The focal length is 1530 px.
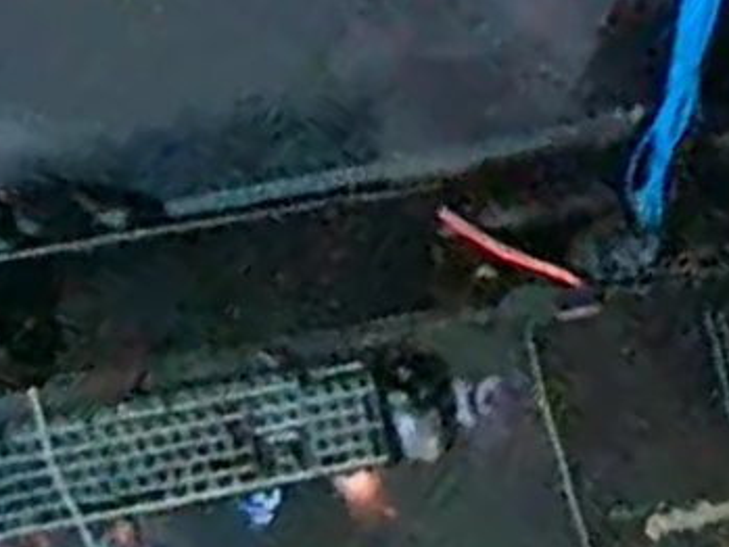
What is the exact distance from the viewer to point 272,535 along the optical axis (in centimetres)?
161.9

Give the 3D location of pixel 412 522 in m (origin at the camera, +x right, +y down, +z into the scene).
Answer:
(0.051, 0.265, 1.629)

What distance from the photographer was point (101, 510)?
1.595 m

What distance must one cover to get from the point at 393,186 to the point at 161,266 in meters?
0.239

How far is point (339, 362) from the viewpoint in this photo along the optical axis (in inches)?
63.21

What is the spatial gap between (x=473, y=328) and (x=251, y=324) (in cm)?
23.2

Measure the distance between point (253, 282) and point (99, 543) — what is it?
315mm

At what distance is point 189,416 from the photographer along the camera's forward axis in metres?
1.590

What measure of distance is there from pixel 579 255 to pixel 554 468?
22.7 centimetres

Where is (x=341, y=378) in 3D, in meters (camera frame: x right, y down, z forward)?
(-0.024, 0.110, 1.609)

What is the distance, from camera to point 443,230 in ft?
5.153

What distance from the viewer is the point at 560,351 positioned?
160.2cm

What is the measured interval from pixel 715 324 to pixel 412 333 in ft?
1.029

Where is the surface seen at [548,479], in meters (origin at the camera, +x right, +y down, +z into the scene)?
(0.194, 0.218, 1.615)

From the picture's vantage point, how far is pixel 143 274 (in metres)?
1.522

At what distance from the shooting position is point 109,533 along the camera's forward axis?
1596 mm

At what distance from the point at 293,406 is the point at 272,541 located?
0.478 ft

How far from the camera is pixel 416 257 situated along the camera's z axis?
157.8 centimetres
